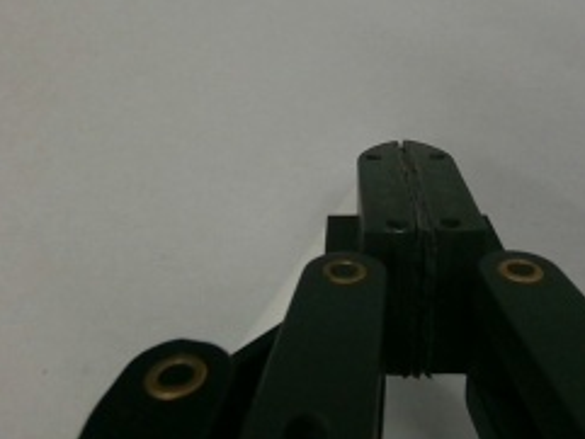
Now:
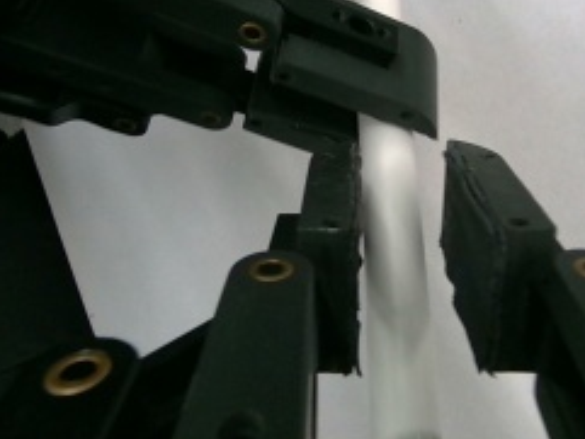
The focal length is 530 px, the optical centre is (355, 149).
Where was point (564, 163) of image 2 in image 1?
[98, 24]
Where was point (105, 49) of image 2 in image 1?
out of view
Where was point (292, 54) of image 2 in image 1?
moved
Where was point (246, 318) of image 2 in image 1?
on the gripper
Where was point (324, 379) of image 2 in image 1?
out of view
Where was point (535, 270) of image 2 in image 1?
on the gripper
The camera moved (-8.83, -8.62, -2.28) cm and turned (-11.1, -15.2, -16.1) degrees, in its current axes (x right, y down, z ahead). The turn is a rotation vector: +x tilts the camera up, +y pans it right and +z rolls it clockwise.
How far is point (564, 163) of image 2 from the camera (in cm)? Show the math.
In image 1: (98, 24)
Lens distortion: small
Corrected for the turn = (98, 24) rotated by (11.1, 15.2, 16.1) degrees = (299, -124)
Disparity in y = -124 − 163 = -287 px
Pixels from centre = -124 − 149 = -273 px
Depth = (focal length × move down − pixels from centre × move ahead) / disparity = (530 × (-8.62) − (-273) × (-2.28)) / (-287) = (-4568.6 − 622.44) / (-287) = -5191.04 / (-287) = 18.1 cm
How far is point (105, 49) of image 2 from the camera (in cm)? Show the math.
In image 1: out of view, so can't triangulate
Depth ≈ 11.4 cm
